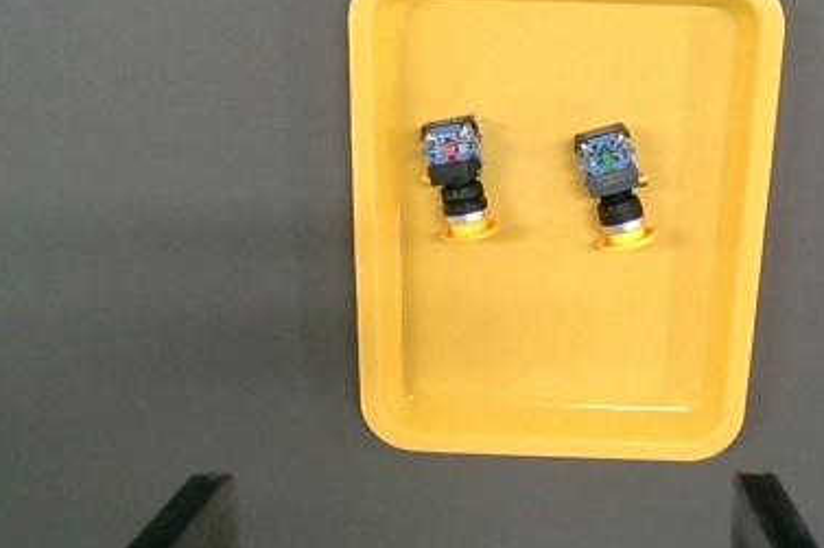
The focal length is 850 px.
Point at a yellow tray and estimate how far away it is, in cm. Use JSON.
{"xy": [525, 339], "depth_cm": 59.9}
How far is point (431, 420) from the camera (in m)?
0.61
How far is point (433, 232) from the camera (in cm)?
57.9
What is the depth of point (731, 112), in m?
0.55
